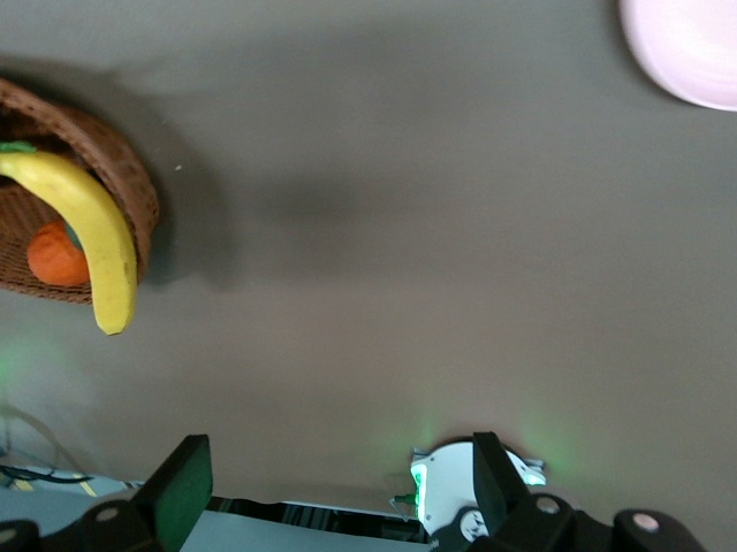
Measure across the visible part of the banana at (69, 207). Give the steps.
Real span ≈ 15.5 cm
Endpoints: (34, 153), (134, 306)
Apparent span = √((134 - 34)² + (306 - 153)²) = 183 px
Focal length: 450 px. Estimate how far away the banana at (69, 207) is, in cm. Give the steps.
Distance = focal length × real span / apparent span = 450 × 15.5 / 183 = 38.1 cm
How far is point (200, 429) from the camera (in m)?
0.733
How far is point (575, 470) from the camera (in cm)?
60.8
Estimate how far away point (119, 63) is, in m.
0.398
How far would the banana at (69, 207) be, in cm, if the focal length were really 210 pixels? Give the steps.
Distance = focal length × real span / apparent span = 210 × 15.5 / 183 = 17.8 cm
